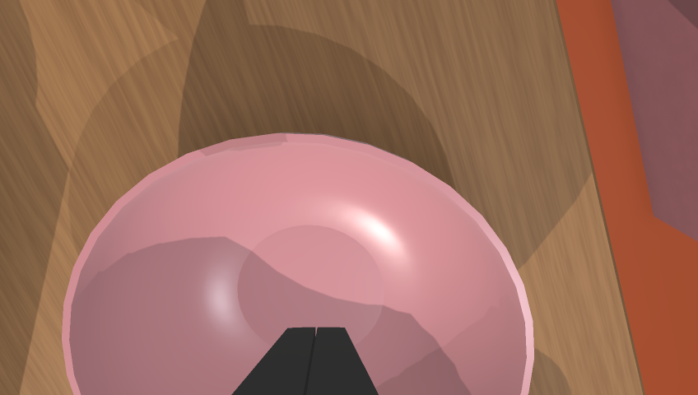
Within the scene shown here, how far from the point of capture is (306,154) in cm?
21.2

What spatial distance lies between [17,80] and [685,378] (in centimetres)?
132.9

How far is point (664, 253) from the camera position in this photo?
1.032 m

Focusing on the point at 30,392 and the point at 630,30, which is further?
the point at 630,30

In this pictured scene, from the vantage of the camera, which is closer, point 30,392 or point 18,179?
point 18,179

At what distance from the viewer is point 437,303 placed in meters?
0.251

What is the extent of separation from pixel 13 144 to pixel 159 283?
0.098 metres

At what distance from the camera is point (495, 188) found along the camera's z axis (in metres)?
0.249

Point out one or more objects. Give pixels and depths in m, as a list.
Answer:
- bowl (294, 262): 0.257 m

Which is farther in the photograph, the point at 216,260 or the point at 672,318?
the point at 672,318

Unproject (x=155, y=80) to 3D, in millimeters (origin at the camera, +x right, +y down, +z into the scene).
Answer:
(-90, -54, 236)

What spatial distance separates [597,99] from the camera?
946 millimetres

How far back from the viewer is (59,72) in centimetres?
23.6

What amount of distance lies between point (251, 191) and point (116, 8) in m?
0.101

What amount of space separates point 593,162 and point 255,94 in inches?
35.56

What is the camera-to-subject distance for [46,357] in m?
0.280

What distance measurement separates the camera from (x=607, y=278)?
262mm

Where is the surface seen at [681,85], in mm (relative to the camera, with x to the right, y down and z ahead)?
(506, -171, 776)
